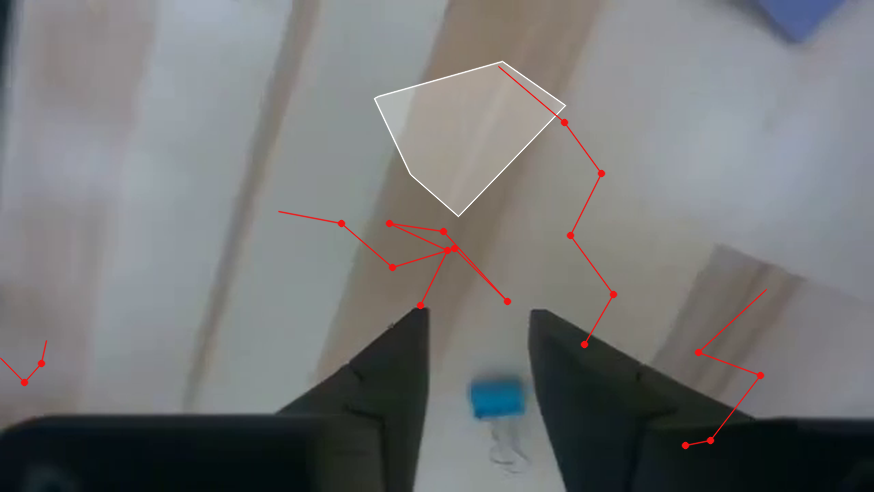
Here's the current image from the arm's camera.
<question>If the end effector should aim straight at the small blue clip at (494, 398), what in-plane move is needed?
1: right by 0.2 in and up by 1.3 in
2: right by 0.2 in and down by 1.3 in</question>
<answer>2</answer>
